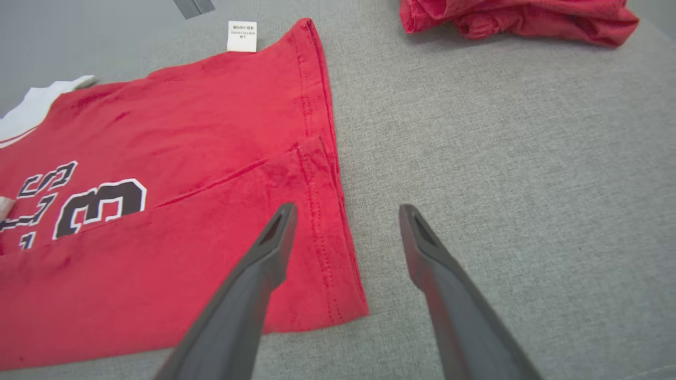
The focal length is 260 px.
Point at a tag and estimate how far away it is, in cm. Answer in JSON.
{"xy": [243, 29], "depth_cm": 23.7}
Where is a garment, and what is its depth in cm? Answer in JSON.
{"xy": [203, 146], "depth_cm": 18.8}
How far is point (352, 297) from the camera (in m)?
0.129
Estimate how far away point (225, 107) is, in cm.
20.8
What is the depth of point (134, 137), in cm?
20.3
